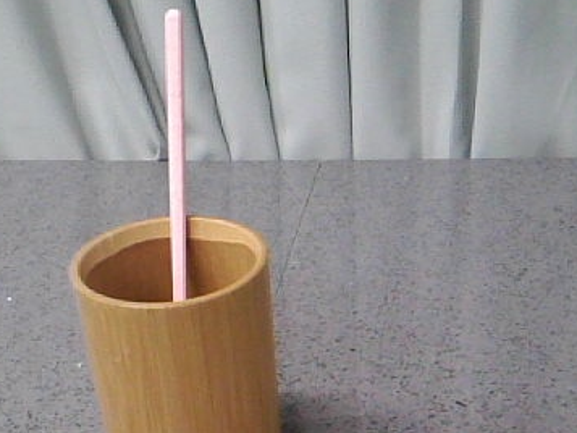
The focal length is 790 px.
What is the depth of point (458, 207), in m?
0.644
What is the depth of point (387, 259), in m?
0.580
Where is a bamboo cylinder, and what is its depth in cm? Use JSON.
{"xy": [185, 369], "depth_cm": 30.8}
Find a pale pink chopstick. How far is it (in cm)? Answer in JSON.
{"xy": [175, 21], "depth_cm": 33.8}
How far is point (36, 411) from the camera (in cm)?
45.7
